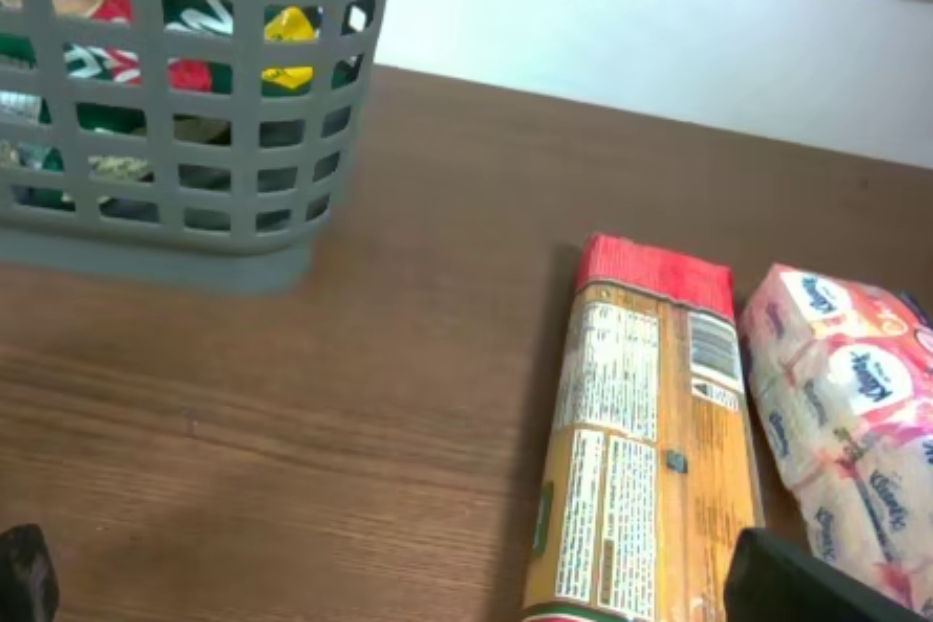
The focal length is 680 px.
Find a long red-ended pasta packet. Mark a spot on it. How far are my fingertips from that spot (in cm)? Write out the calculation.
Where the fingertips would meet: pixel (390, 561), depth ~ 9.5 cm
Long red-ended pasta packet: pixel (646, 509), depth ~ 24.8 cm
Ahead = object depth - fingertip depth = 24.8 - 9.5 = 15.3 cm
Right of the fingertips ~ 9.3 cm
Down from the fingertips ~ 3.8 cm
Straight-line distance = sqrt(ahead**2 + right**2 + down**2) = sqrt(15.3**2 + 9.3**2 + 3.8**2) = 18.3 cm
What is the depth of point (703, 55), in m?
0.560
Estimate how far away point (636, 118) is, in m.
0.586
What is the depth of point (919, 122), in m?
0.582
